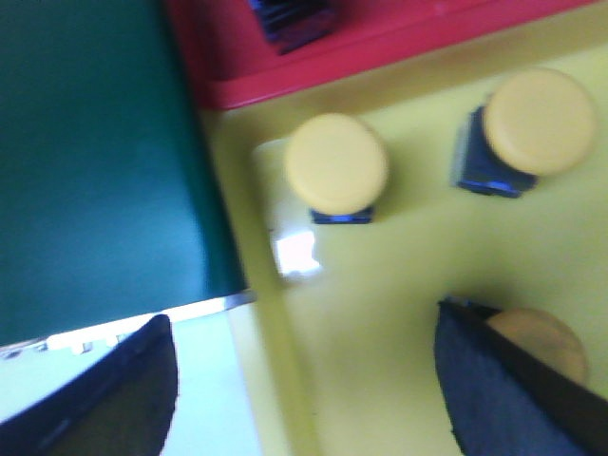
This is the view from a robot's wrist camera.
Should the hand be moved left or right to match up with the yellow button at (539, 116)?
right

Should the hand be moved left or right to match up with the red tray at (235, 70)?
left

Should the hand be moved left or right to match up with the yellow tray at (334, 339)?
right

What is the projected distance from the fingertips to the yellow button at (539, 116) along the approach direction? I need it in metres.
0.070 metres

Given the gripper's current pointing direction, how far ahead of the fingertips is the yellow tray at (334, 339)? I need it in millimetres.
106 millimetres

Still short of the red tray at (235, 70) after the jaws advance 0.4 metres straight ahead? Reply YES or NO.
NO

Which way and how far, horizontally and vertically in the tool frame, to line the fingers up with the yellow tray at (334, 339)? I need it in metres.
0.014 metres to the right; 0.073 metres down

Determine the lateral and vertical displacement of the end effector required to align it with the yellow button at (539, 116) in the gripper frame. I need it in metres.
0.080 metres to the right; 0.046 metres up

